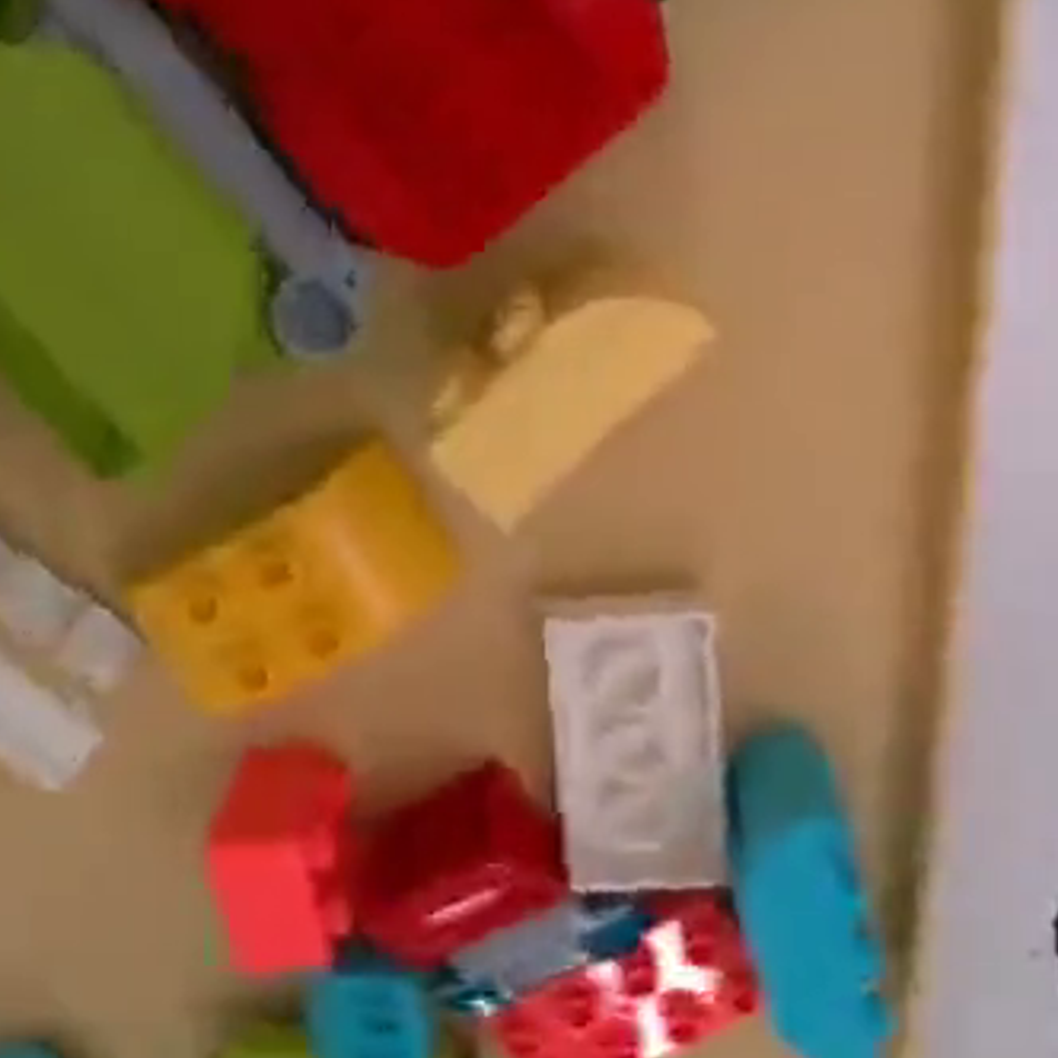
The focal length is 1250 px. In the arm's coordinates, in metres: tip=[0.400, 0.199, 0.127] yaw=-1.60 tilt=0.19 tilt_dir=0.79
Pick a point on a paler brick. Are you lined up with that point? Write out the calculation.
Paler brick: pixel (568, 396)
Where the gripper would land: (562, 453)
Gap right in the picture ≈ 0.002 m
Gap up in the picture ≈ 0.010 m
Picture right, in the arm's axes = (cos(yaw), sin(yaw)) = (cos(-1.60), sin(-1.60)) = (-0.029, -1.000)
Picture up, in the arm's axes = (-sin(yaw), cos(yaw)) = (1.000, -0.029)
Move = gap right × picture right + gap up × picture up = 0.002 × (-0.029, -1.000) + 0.010 × (1.000, -0.029) = (0.010, -0.002) m
New position = tip + move = (0.400, 0.199) + (0.010, -0.002) = (0.410, 0.197) m
Length of the move = √(0.010² + (-0.002)²) = 0.010 m
Lined up (within 0.02 m)? 0.010 < 0.02, so yes
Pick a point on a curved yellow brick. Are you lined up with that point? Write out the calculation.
Curved yellow brick: pixel (291, 584)
Where the gripper would land: (562, 453)
Gap right in the picture ≈ -0.049 m
Gap up in the picture ≈ -0.030 m
Picture right, in the arm's axes = (cos(yaw), sin(yaw)) = (cos(-1.60), sin(-1.60)) = (-0.029, -1.000)
Picture up, in the arm's axes = (-sin(yaw), cos(yaw)) = (1.000, -0.029)
Move = gap right × picture right + gap up × picture up = -0.049 × (-0.029, -1.000) + (-0.030) × (1.000, -0.029) = (-0.029, 0.050) m
New position = tip + move = (0.400, 0.199) + (-0.029, 0.050) = (0.371, 0.249) m
Length of the move = √((-0.029)² + 0.050²) = 0.058 m
Lined up (within 0.02 m)? 0.058 ≥ 0.02, so no
